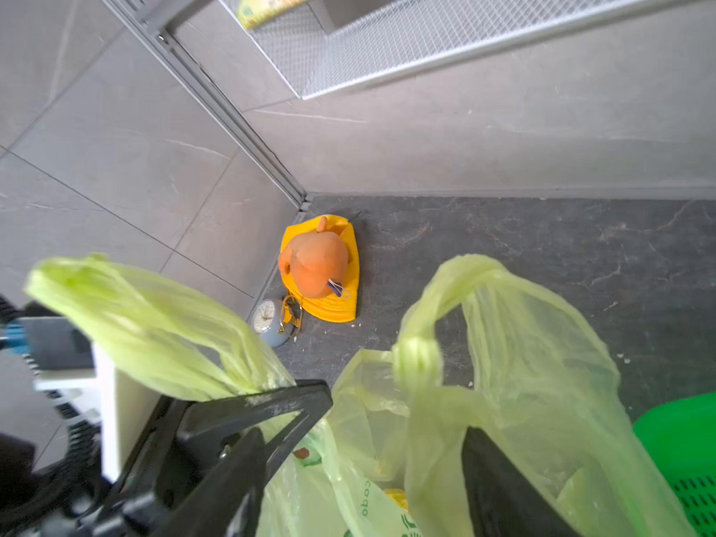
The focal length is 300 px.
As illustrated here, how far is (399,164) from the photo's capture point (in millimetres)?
573

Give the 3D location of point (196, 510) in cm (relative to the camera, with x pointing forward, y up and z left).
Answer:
(6.4, -4.7, 3.3)

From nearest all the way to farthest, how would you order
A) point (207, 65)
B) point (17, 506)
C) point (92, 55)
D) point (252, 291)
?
point (17, 506) < point (92, 55) < point (207, 65) < point (252, 291)

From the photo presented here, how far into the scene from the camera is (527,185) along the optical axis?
18.71 inches

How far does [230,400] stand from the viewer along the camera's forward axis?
0.562 feet

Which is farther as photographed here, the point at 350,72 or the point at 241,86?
the point at 241,86

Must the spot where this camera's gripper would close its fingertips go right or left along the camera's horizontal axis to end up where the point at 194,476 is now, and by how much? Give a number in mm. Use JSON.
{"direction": "left", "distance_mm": 92}

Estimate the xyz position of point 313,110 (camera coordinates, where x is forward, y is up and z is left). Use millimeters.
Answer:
(558, 271, 81)

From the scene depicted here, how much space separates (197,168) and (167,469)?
0.61 meters

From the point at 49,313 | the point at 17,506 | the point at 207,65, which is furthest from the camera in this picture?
the point at 207,65

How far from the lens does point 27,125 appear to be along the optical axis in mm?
453

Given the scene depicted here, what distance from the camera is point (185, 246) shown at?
2.097ft

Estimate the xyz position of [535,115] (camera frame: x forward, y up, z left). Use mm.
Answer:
(384, 187, -234)

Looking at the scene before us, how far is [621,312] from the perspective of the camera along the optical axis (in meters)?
0.34

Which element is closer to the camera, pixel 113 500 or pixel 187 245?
pixel 113 500

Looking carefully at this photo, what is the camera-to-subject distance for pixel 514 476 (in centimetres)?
6.9

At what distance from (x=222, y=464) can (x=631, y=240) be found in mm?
491

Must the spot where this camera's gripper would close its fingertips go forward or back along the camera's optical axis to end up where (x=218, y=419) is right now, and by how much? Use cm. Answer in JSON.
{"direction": "forward", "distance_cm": 6.8}

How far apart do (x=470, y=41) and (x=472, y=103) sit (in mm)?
183

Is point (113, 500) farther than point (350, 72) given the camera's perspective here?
No

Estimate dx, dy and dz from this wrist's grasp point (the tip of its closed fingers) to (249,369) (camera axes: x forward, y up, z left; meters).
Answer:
(0.075, -0.002, 0.065)

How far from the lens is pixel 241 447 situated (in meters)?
0.08

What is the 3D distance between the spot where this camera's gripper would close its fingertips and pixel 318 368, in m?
0.45

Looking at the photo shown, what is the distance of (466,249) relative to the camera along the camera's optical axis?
1.586ft

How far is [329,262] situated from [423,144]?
0.24 metres

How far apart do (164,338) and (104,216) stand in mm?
536

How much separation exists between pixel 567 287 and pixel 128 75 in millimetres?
763
